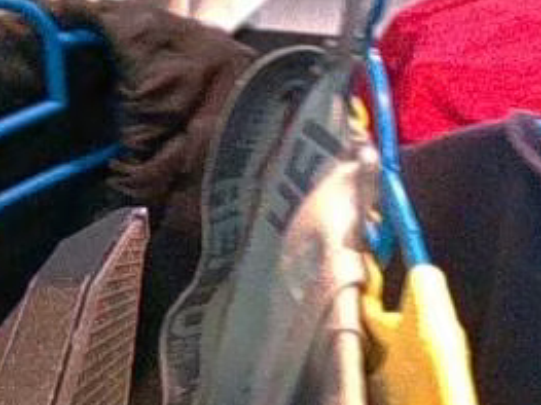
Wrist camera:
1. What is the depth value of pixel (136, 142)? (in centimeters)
33.3 centimeters from the camera.
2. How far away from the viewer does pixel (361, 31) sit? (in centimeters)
Estimated at 21.7 centimeters.
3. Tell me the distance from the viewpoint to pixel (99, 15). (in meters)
Around 0.328 meters.
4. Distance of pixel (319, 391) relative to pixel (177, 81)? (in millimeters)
About 199 millimeters apart.
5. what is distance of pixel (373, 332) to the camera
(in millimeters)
Pixel (373, 332) sits about 156 millimeters away.
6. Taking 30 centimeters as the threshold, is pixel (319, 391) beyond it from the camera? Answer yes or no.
no
